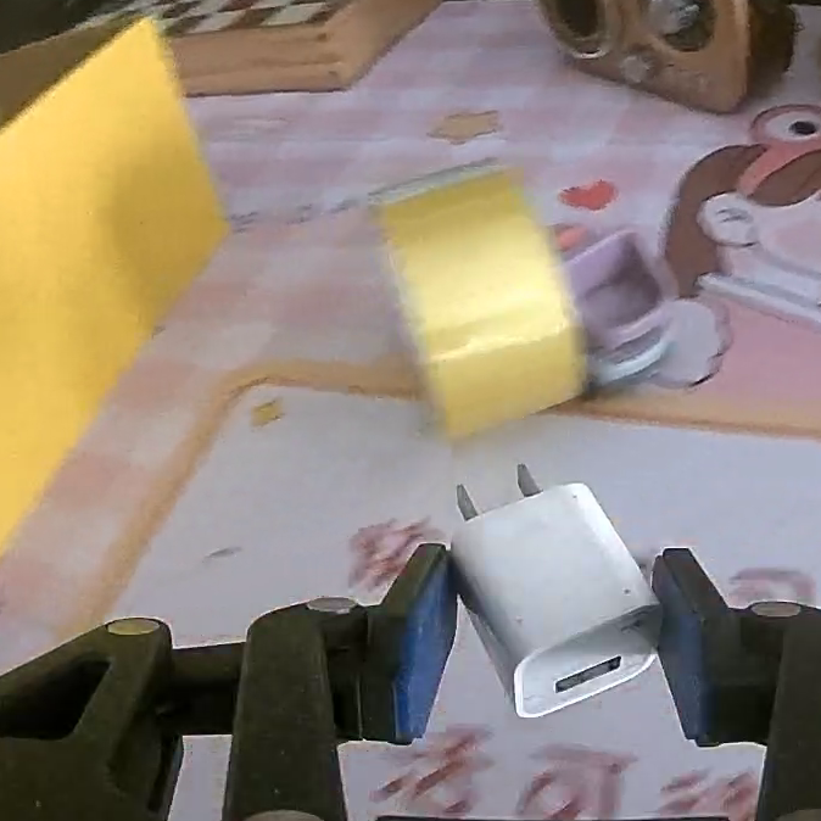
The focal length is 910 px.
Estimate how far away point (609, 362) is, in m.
0.279
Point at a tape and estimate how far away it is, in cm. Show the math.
Location: (492, 300)
Edges: (447, 175), (521, 418)
Size in pixels = √((521 − 447)² + (418 − 175)²) = 254 px
Actual size ≈ 7.3 cm
Distance from the camera = focal length × actual size ÷ size in pixels = 910 × 7.3 ÷ 254 = 26.2 cm
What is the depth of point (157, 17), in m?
0.568
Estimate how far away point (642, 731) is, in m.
0.215
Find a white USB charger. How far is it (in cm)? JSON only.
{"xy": [565, 598], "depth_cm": 12.5}
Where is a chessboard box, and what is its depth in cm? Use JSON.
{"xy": [291, 14], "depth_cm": 51.1}
